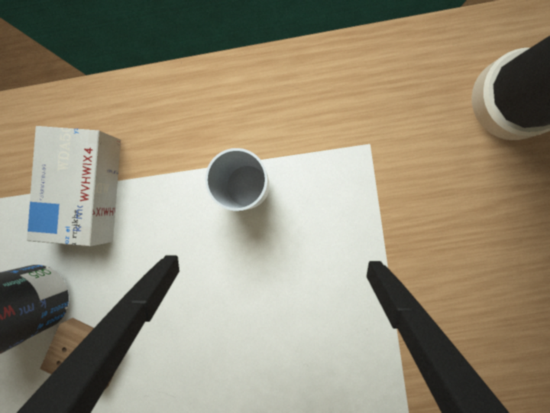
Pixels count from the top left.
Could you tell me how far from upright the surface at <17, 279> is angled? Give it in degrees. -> 0 deg.
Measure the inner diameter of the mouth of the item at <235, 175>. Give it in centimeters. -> 4.8 centimeters.
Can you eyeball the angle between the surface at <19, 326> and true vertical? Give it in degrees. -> 0 deg.
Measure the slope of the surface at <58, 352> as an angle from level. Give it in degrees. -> 1 deg.
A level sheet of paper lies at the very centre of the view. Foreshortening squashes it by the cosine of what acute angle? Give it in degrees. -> 2 deg.
